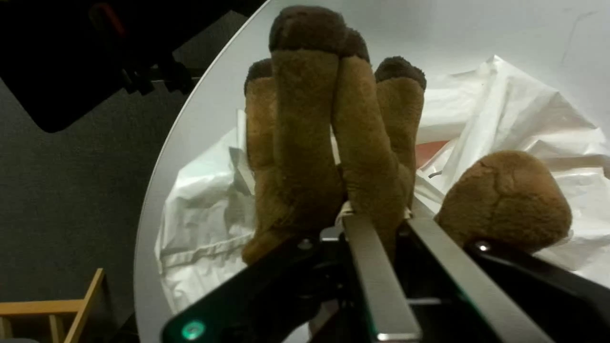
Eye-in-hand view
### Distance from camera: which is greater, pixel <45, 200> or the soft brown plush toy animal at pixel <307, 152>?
pixel <45, 200>

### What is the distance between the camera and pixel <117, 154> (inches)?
57.5 inches

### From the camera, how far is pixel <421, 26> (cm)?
27.0 centimetres

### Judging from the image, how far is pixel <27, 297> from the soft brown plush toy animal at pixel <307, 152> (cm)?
227.4 centimetres

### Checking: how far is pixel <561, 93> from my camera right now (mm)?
269 millimetres

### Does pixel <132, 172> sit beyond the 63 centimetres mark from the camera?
yes

